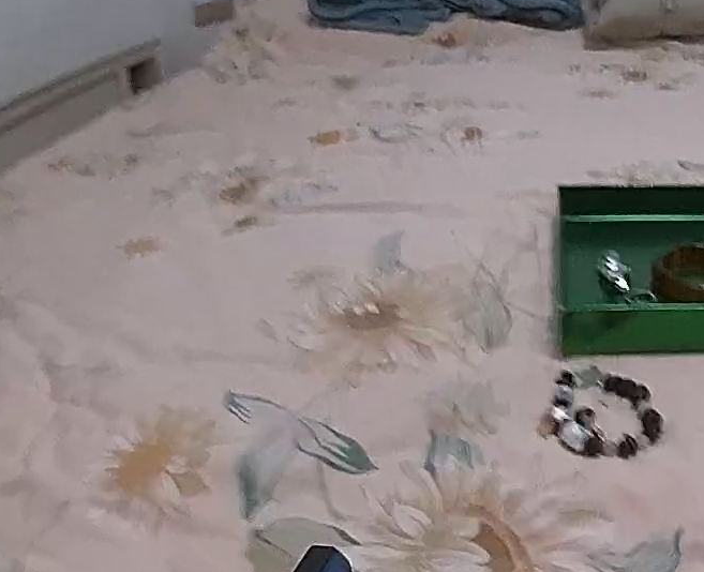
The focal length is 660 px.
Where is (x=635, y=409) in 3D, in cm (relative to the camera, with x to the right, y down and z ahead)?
(15.1, 6.6, 32.6)

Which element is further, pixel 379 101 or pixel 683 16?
pixel 683 16

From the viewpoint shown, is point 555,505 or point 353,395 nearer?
point 555,505

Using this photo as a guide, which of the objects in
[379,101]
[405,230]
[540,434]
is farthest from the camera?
[379,101]

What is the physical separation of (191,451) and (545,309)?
24.6cm

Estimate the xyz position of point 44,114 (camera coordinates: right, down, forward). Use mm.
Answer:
(-967, -532, 1820)

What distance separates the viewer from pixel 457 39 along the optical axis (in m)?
1.464

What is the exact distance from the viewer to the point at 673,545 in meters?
0.245

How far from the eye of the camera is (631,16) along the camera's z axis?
47.99 inches

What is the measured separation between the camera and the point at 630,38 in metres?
1.251

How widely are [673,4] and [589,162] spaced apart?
2.587 ft

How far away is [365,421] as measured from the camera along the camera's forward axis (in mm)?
358

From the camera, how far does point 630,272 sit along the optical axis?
17.67 inches

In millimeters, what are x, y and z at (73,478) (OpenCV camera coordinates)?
(-176, 105, 365)

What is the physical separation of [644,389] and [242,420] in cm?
23.0

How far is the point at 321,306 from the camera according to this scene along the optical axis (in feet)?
1.582

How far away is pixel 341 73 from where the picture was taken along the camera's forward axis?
1.370 m

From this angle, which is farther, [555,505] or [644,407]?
[644,407]

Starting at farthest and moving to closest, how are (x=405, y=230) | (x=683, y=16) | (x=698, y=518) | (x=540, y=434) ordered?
(x=683, y=16)
(x=405, y=230)
(x=540, y=434)
(x=698, y=518)

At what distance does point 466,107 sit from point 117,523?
791 mm

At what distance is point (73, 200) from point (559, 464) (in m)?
0.823

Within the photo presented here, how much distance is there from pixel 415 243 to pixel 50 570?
372 mm

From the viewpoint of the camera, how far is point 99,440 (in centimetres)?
39.1
